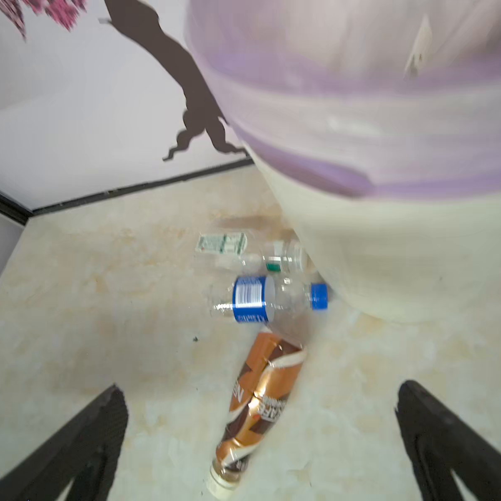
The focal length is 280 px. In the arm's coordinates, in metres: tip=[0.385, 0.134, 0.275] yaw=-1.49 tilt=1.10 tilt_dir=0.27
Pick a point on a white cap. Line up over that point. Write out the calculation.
White cap: pixel (218, 482)
Spot straight below the gripper: (343, 426)
Gap right in the picture ~ -0.128 m
Gap up in the picture ~ -0.043 m
Picture right, in the arm's axes = (cos(yaw), sin(yaw)) = (cos(-1.49), sin(-1.49)) = (0.081, -0.997)
Picture up, in the arm's axes = (-sin(yaw), cos(yaw)) = (0.997, 0.081)
Move = gap right * picture right + gap up * picture up = -0.128 * (0.081, -0.997) + (-0.043) * (0.997, 0.081) = (-0.053, 0.124) m
Goal = tip + move = (0.385, 0.134) + (-0.053, 0.124) = (0.332, 0.258) m
Distance to move = sqrt((-0.053)**2 + 0.124**2) = 0.135 m
Lined up before the move (within 0.02 m)? 0.135 >= 0.02, so no
